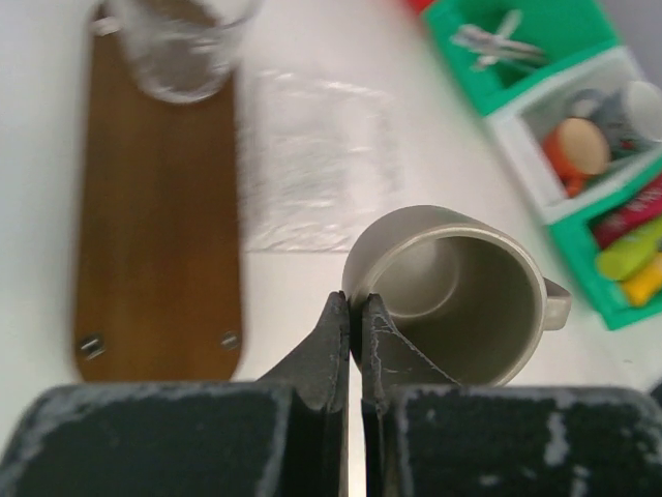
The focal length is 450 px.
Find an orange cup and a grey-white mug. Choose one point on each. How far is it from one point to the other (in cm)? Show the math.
Orange cup: pixel (575, 144), depth ~ 43.4 cm
Grey-white mug: pixel (472, 300), depth ~ 17.1 cm
Difference across the image ~ 20.7 cm
Depth difference = 43.4 - 17.1 = 26.3 cm
Total distance = sqrt(difference across the image**2 + depth difference**2) = sqrt(20.7**2 + 26.3**2) = 33.5 cm
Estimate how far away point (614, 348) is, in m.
0.464
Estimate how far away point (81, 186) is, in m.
0.275
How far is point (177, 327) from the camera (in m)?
0.277
